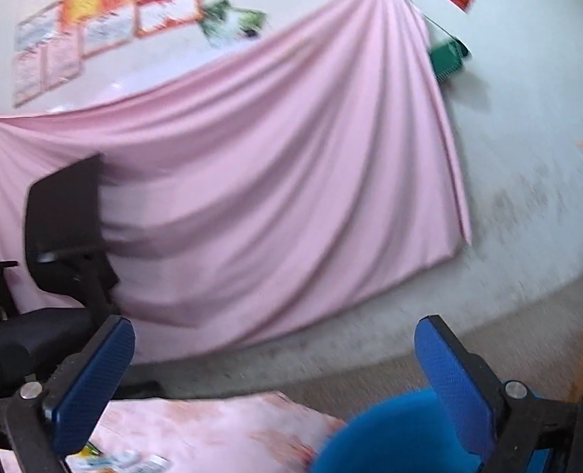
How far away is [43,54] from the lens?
3.174ft

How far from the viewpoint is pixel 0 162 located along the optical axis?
917 mm

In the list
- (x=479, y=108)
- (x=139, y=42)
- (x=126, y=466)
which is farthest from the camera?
(x=479, y=108)

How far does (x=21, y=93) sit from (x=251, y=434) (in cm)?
158.7

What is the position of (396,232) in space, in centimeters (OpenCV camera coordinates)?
(35.8, -1.2, 108.3)

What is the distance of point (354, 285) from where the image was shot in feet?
3.576

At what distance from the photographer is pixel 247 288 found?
3.540 feet

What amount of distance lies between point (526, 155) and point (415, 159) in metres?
0.648

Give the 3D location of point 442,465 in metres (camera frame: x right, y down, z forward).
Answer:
(0.216, 0.318, 0.335)

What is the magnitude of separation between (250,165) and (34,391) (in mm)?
1016

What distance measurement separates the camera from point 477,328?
4.014ft

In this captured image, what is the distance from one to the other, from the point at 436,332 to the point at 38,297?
4.460 feet

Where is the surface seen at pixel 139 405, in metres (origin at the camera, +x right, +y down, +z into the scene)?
(-0.200, 0.230, 0.363)

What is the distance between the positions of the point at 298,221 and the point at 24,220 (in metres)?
1.045

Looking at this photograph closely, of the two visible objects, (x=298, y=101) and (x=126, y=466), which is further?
(x=298, y=101)

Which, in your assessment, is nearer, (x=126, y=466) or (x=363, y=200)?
(x=126, y=466)

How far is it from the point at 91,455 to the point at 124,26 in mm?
1397

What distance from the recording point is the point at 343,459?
286 mm

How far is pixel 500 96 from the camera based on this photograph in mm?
1124

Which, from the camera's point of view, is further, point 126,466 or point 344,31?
point 344,31

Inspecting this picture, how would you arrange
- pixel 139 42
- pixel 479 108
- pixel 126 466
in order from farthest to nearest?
pixel 479 108 → pixel 139 42 → pixel 126 466

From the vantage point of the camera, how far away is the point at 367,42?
1.025m

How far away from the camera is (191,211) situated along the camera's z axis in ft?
3.388
